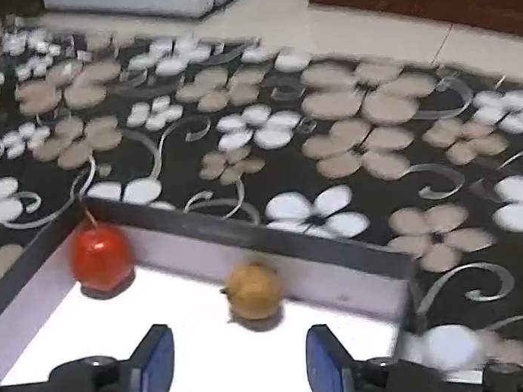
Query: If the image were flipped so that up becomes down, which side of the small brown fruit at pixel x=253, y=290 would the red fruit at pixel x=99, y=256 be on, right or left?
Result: Left.
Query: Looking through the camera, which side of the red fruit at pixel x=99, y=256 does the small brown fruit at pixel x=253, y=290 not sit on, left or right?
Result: Left.
